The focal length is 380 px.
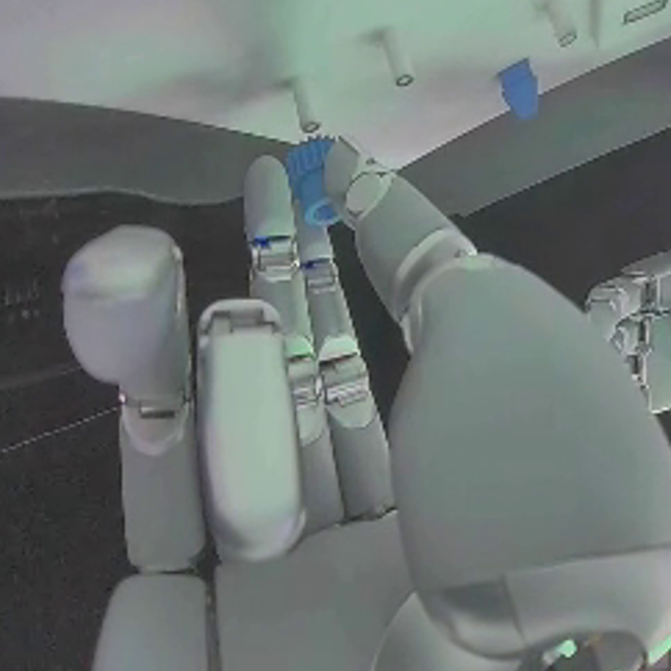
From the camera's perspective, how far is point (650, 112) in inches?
12.19

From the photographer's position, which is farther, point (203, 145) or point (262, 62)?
point (203, 145)

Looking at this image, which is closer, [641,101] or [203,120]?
[203,120]

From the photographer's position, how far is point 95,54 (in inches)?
3.60

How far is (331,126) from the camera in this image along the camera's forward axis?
0.636 feet

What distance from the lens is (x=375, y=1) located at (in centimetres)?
11.0

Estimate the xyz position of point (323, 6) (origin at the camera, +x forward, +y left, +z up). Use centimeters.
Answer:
(10.7, 0.8, 8.8)

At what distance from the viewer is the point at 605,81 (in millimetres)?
212

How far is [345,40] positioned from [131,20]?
78 millimetres

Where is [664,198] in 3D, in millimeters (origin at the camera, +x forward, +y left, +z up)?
(493, -602, 198)

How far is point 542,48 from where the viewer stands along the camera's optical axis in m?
0.156

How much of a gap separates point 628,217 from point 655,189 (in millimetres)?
72

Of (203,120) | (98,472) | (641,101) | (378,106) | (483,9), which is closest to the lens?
(483,9)

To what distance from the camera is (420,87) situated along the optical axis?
0.176 metres

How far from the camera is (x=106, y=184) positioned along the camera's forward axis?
16.8 centimetres

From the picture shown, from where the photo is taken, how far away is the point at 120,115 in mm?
125

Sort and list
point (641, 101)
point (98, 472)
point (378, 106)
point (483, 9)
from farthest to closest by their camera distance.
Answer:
point (98, 472)
point (641, 101)
point (378, 106)
point (483, 9)

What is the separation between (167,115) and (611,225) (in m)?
0.730

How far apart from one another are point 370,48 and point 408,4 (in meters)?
0.025

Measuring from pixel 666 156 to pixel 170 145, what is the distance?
0.767m

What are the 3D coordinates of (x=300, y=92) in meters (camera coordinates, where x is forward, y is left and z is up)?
(0.144, 0.017, 0.081)

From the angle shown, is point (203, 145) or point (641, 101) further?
point (641, 101)

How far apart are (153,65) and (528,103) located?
18.1 cm
